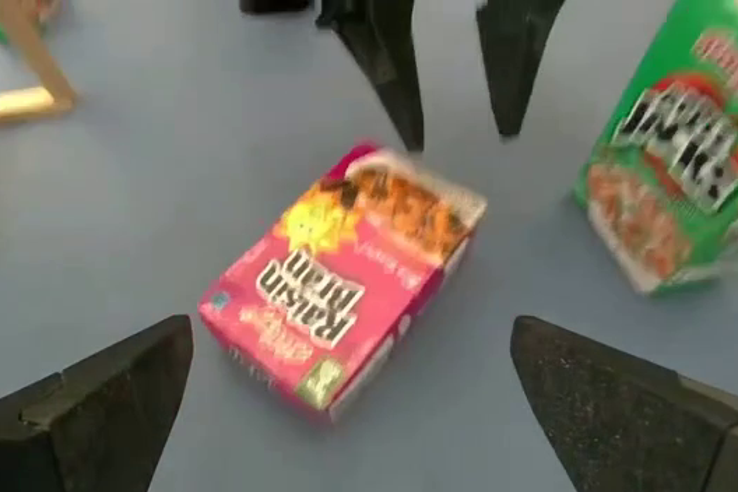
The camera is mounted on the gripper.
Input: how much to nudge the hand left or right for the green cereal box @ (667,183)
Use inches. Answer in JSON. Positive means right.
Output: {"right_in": 5.4}
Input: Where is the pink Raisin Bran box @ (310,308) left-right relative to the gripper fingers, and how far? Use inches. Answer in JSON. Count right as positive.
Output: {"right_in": -0.4}
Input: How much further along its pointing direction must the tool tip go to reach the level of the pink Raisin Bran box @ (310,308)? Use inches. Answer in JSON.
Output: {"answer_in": 3.1}
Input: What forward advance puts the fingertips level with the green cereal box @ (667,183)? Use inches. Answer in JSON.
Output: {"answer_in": 3.6}
